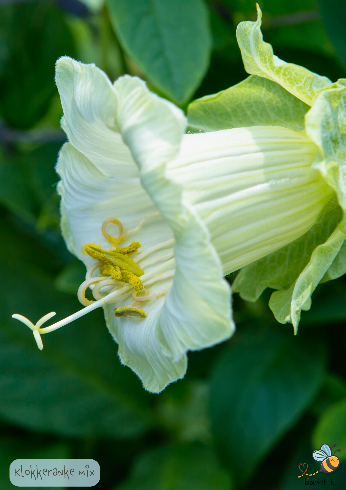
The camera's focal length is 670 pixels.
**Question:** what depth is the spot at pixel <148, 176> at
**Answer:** 10.3cm

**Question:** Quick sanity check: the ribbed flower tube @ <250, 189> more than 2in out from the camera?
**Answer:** yep

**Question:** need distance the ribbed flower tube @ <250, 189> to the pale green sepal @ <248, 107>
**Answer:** 2.5cm

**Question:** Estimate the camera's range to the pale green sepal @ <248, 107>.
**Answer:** 13.8cm

